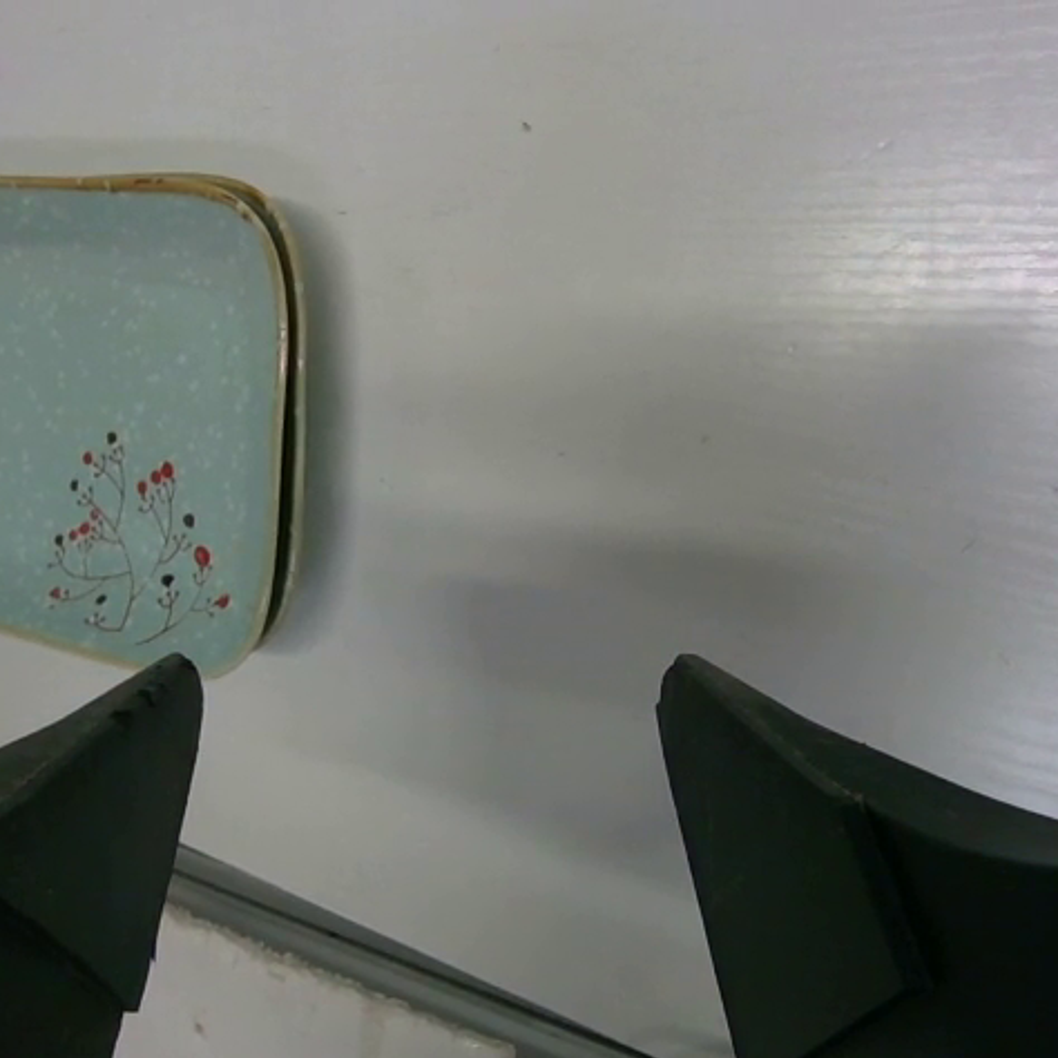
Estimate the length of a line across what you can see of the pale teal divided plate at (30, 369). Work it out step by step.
Physical span ≈ 13.5 cm
Opposite edges: (27, 179), (27, 635)
Span in the image = 635 - 179 = 456 px
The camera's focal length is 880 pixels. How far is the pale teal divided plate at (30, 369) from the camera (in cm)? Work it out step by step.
Distance = focal length * physical span / span in the image = 880 * 13.5 / 456 = 26.1 cm
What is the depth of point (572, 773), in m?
0.232
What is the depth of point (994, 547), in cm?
17.5
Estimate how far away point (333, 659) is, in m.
0.264
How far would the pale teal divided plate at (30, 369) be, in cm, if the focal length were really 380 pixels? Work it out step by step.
Distance = focal length * physical span / span in the image = 380 * 13.5 / 456 = 11.2 cm
